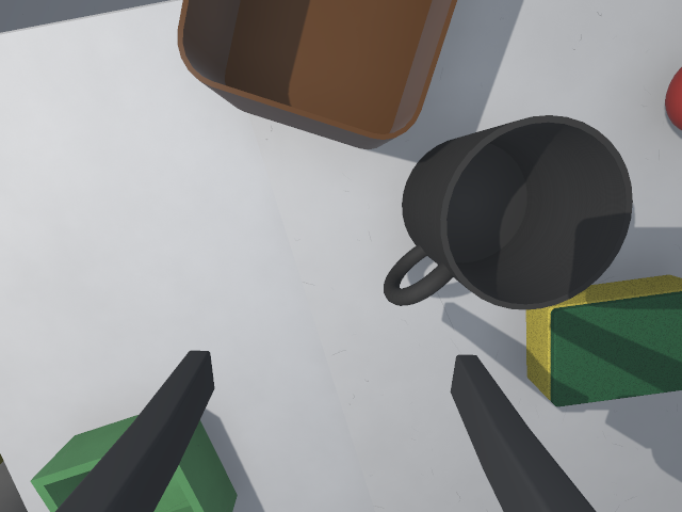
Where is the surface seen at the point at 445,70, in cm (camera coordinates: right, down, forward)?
(6.9, -12.2, 23.6)

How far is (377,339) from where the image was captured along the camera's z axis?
0.28 m

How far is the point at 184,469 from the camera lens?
0.826 ft

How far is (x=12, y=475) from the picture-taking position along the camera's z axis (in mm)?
296

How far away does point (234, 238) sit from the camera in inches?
10.17

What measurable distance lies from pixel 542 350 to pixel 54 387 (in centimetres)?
37.1

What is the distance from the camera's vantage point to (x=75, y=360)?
275 mm

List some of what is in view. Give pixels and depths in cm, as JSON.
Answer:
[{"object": "tray", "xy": [191, 474], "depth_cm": 25.7}, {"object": "mug", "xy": [516, 213], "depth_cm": 25.5}, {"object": "sponge", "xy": [609, 342], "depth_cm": 24.2}]

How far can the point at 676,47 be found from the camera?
0.24 m

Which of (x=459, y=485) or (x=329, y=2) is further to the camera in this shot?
(x=459, y=485)

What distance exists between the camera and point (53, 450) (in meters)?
0.29

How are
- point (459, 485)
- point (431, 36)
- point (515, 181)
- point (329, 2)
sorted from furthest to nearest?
point (459, 485), point (515, 181), point (329, 2), point (431, 36)

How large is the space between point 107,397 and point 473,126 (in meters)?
0.34

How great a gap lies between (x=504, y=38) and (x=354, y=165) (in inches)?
4.97

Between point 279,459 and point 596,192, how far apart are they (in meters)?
0.30

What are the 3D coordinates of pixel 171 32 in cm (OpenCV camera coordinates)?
(-10.8, -14.2, 22.8)

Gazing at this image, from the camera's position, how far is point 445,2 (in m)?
0.18

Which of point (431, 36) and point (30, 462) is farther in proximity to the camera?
point (30, 462)
